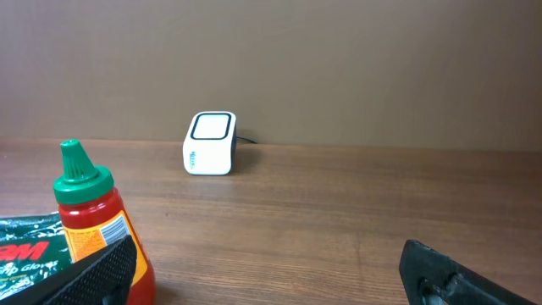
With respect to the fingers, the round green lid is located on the left.
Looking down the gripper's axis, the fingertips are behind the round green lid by 10.4 cm.
